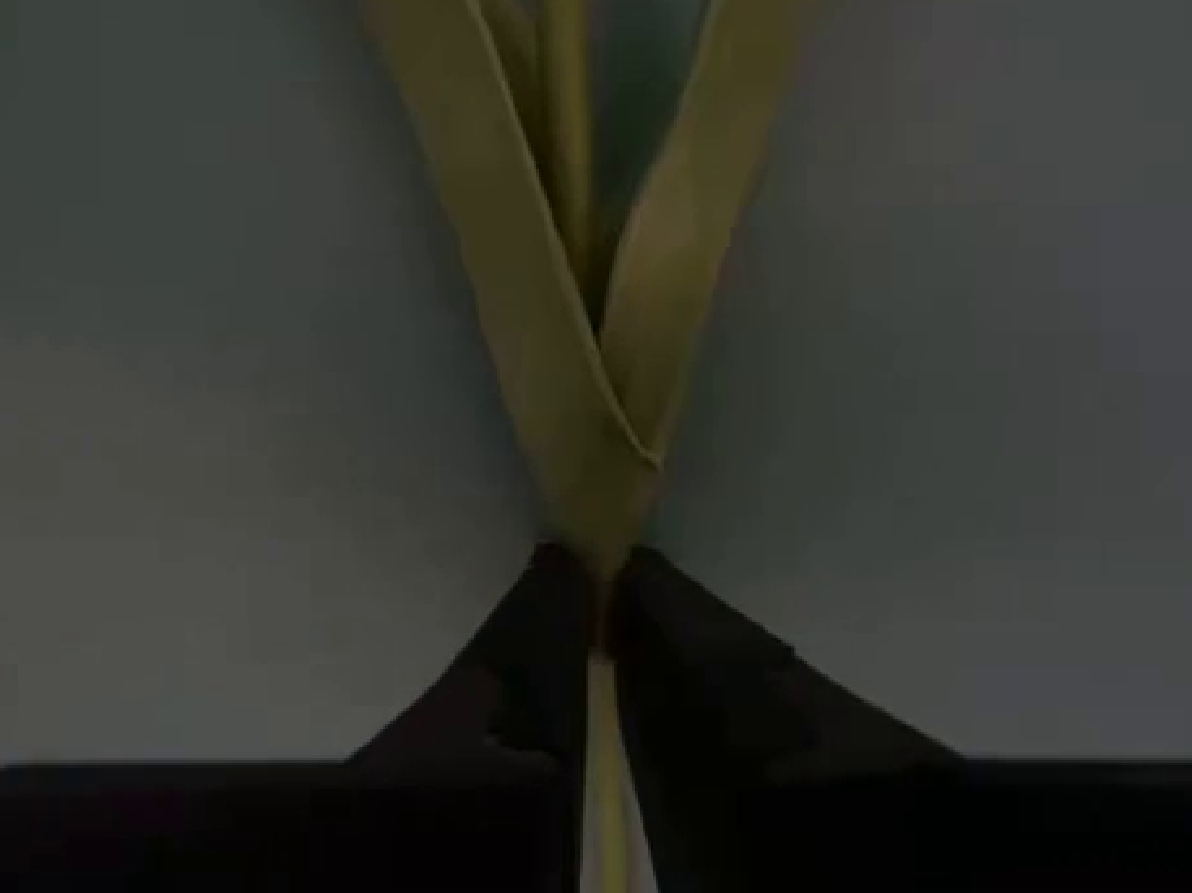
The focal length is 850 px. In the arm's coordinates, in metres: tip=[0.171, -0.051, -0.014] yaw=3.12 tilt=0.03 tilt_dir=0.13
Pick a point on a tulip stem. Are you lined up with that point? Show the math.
Tulip stem: pixel (566, 115)
Spot straight below the gripper: (600, 578)
Error right in the picture ≈ -0.005 m
Error up in the picture ≈ 0.056 m
Picture right, in the arm's axes = (cos(yaw), sin(yaw)) = (cos(3.12), sin(3.12)) = (-1.000, 0.022)
Picture up, in the arm's axes = (-sin(yaw), cos(yaw)) = (-0.022, -1.000)
Move = error right × picture right + error up × picture up = -0.005 × (-1.000, 0.022) + 0.056 × (-0.022, -1.000) = (0.004, -0.056) m
Target = tip + move = (0.171, -0.051) + (0.004, -0.056) = (0.175, -0.107) m
Length of the move = √(0.004² + (-0.056)²) = 0.056 m
Lined up (within 0.02 m)? 0.056 ≥ 0.02, so no
